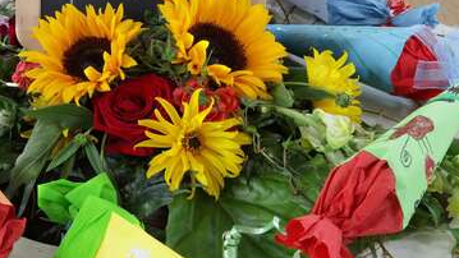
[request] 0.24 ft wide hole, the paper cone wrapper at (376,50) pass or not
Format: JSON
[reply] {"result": true}
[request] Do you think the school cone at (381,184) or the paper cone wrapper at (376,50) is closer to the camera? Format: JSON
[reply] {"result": "school cone"}
